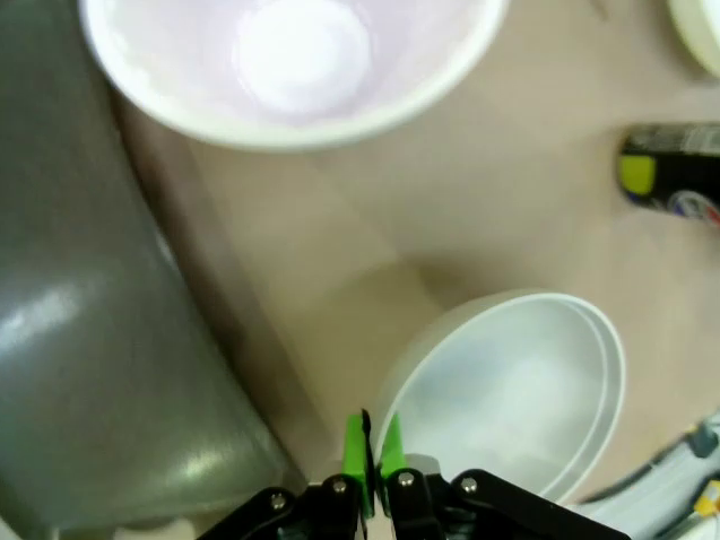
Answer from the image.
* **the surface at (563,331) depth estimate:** 145 mm
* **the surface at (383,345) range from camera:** 218 mm
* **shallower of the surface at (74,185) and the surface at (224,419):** the surface at (74,185)
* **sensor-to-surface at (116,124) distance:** 158 mm
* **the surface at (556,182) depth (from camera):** 214 mm
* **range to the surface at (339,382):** 219 mm
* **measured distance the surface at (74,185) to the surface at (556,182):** 255 mm
